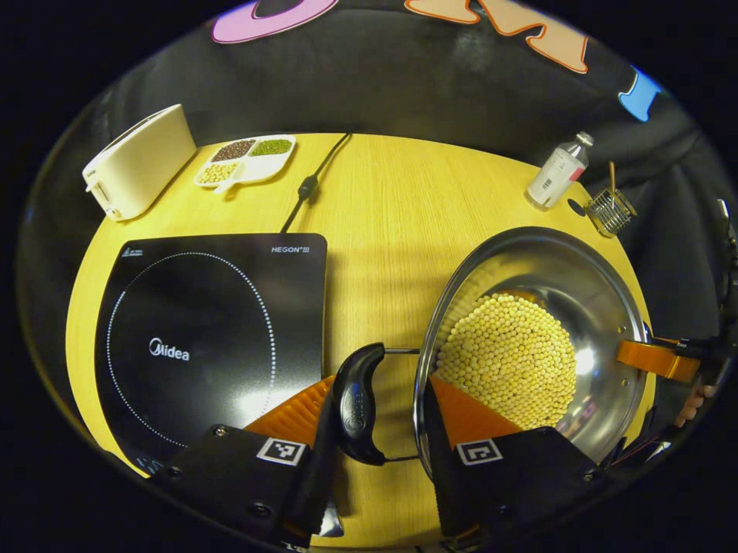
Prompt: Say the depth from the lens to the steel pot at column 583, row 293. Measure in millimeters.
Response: 181 mm

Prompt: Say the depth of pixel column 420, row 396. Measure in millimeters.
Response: 110 mm

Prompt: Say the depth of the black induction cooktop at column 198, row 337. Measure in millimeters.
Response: 155 mm

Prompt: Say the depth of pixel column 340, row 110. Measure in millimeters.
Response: 337 mm

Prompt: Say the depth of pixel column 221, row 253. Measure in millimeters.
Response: 193 mm

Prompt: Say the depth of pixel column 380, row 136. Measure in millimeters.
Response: 385 mm

